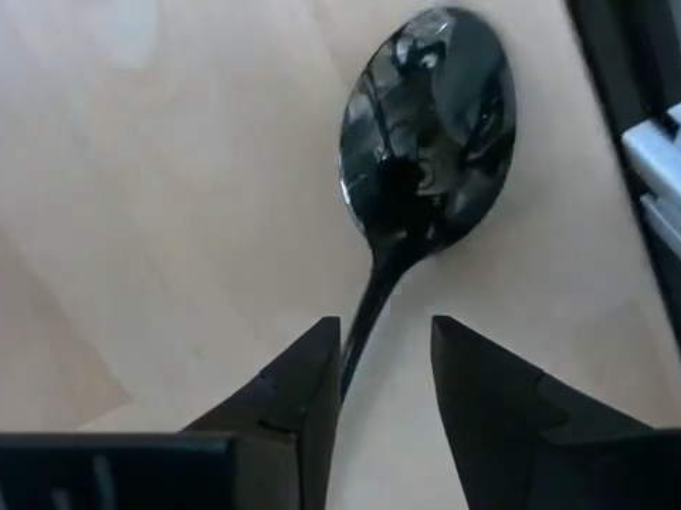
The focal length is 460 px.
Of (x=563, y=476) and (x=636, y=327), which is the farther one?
(x=636, y=327)

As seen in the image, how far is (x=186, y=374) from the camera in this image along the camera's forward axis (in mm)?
125

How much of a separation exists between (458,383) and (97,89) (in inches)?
3.95

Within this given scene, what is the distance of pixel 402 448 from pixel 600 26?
0.12 m

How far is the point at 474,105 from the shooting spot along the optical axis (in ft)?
0.35

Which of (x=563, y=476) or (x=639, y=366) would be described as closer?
(x=563, y=476)

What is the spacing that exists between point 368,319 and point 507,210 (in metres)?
0.05

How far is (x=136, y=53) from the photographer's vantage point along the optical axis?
0.336 ft

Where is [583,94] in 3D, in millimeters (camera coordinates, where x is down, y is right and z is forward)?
(-39, 60, 111)

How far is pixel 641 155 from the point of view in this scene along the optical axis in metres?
0.11

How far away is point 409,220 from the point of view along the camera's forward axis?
0.364ft

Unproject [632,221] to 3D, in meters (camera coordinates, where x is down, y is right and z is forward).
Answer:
(-0.009, 0.078, 0.120)

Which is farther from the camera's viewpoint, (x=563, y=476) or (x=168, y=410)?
(x=168, y=410)

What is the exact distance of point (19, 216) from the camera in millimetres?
111

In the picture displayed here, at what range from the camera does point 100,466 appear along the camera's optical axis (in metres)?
0.04

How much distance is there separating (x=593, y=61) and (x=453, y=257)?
0.06 metres

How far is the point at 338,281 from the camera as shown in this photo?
0.12m
